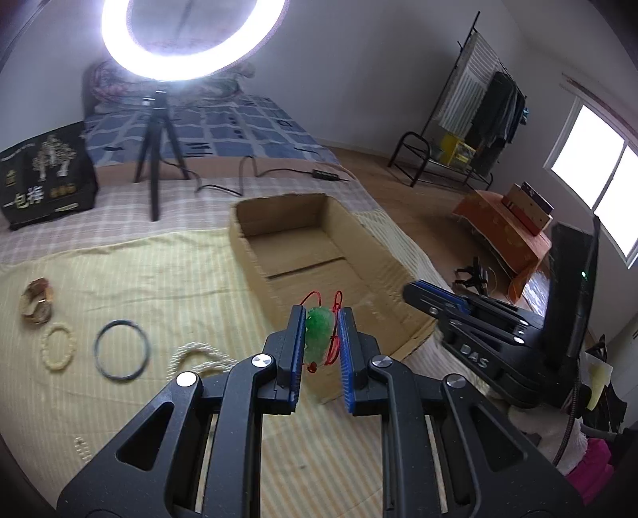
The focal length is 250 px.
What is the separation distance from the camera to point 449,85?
4.473 feet

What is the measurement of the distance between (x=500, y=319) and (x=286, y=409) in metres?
0.178

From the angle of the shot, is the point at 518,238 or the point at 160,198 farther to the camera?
the point at 518,238

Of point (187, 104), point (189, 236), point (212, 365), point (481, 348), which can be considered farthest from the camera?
point (187, 104)

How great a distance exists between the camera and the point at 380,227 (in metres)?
0.484

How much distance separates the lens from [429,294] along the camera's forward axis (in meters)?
0.183

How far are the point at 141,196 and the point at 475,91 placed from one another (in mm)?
2311

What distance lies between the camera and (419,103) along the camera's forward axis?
1.813 m

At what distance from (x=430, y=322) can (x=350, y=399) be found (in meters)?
0.248

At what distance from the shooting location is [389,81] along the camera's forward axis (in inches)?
61.62

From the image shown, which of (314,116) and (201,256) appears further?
(314,116)

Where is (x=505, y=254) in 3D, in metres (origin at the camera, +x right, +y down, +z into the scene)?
(1.196, 0.020, 1.259)

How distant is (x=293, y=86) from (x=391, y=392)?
5.779ft

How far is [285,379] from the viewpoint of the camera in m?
0.074

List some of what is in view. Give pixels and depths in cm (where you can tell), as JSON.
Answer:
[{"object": "watch", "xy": [38, 307]}, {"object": "cream bead bracelet", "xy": [58, 348]}, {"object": "dark bangle", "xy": [122, 346]}, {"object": "white rope necklace", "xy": [199, 359]}, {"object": "green pendant", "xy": [318, 331], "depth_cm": 11.5}]

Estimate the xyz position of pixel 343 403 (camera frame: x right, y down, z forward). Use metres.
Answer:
(0.024, 0.160, 0.222)

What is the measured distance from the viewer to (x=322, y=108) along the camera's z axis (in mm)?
1591

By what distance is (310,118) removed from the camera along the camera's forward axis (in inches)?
63.68
